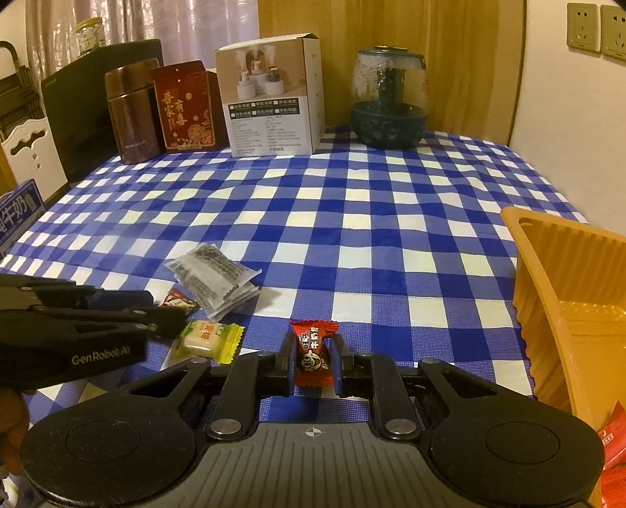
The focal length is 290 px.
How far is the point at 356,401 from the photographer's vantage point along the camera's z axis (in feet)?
0.50

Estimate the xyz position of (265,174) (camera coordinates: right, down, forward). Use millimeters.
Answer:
(-65, -110, 396)

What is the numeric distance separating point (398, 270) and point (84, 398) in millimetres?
265

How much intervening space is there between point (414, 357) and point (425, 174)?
0.941 ft

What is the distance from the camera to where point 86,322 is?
106mm

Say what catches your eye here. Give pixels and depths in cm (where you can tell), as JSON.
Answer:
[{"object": "orange bin", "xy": [572, 296]}, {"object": "bright red candy", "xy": [313, 352], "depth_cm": 13.2}]

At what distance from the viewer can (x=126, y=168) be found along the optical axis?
1.562 ft

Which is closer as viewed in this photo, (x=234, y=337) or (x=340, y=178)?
(x=234, y=337)

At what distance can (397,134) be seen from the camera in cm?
42.9

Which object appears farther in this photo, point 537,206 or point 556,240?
point 537,206

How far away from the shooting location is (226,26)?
107.2cm

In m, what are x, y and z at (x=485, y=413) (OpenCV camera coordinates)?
(0.041, 0.037, 0.054)

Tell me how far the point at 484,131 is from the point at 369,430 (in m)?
0.65

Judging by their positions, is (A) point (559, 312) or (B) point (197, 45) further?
(B) point (197, 45)

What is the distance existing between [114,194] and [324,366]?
43.7 cm

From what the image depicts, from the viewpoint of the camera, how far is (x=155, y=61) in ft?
1.36

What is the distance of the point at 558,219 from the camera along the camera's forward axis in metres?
0.18

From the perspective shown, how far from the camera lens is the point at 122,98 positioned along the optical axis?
0.41m
